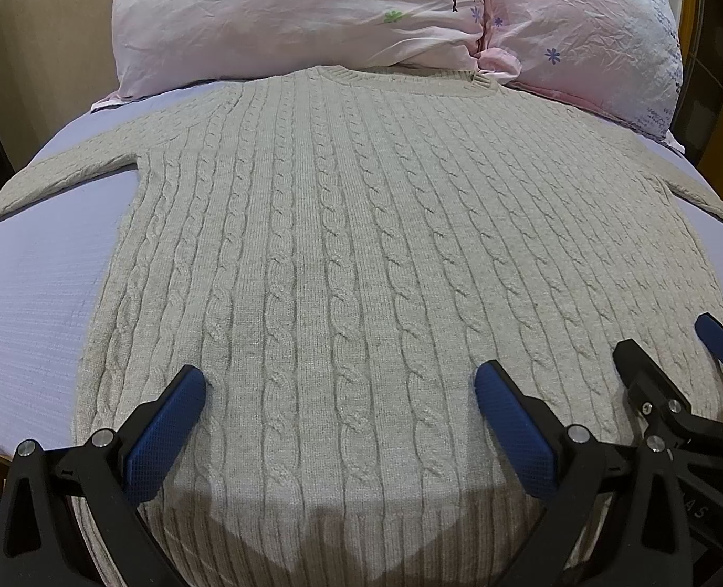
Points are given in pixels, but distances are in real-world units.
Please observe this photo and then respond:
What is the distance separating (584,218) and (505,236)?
78mm

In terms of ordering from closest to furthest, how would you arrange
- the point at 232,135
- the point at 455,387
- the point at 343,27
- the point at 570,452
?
1. the point at 570,452
2. the point at 455,387
3. the point at 232,135
4. the point at 343,27

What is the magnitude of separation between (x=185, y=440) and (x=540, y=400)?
109 millimetres

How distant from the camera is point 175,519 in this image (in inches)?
2.98

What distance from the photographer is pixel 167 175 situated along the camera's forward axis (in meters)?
0.18

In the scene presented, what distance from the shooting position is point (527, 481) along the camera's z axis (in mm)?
68

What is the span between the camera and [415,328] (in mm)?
123

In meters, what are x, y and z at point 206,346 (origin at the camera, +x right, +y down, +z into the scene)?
(-0.059, 0.021, 0.113)

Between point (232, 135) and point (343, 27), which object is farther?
point (343, 27)

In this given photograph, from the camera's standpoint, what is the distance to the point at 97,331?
10.9 centimetres

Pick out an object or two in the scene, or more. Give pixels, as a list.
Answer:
- lilac bed sheet [27,302]

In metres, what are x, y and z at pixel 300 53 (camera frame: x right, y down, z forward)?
(-0.068, -0.285, 0.302)

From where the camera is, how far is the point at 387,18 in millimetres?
281

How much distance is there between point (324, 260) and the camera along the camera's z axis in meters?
0.14

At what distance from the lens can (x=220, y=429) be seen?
0.10m

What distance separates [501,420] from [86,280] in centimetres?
20.6

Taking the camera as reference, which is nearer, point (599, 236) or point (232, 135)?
point (599, 236)

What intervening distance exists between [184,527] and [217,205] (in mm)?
157
